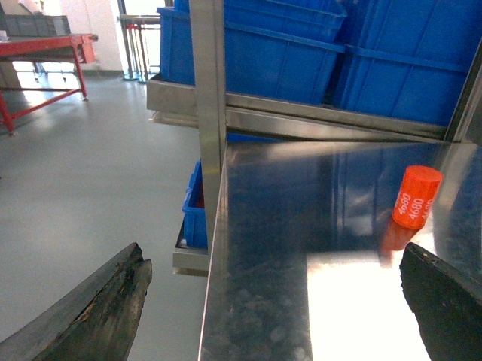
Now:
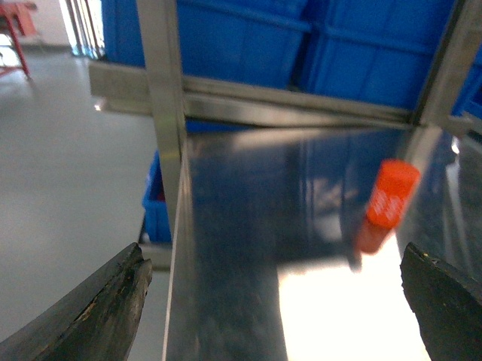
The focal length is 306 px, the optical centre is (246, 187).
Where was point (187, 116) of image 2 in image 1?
[228, 128]
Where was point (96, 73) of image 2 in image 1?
[152, 89]
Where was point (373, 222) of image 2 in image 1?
[398, 222]
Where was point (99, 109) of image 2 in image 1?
[151, 121]
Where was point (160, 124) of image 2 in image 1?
[205, 134]
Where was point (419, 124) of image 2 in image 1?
[453, 140]
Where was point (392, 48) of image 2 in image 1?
[424, 67]
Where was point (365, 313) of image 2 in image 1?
[386, 298]
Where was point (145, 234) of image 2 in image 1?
[183, 238]
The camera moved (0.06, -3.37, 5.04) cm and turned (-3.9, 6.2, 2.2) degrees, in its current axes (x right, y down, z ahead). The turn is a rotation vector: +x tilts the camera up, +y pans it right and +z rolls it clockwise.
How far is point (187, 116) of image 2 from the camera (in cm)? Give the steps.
Same point in image 1: (228, 128)
Lens distortion: small
Corrected for the turn = (228, 128) rotated by (3.9, -6.2, -2.2) degrees = (191, 107)
Shift in y = 107 - 116 = -9 px, too small to triangulate
Depth by eye ≈ 66.7 cm
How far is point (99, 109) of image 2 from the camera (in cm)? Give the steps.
Same point in image 1: (151, 121)
Lens distortion: small
Corrected for the turn = (151, 121) rotated by (3.9, -6.2, -2.2) degrees = (108, 100)
Shift in x = 108 - 99 = 9 px, too small to triangulate
Depth by eye ≈ 68.0 cm
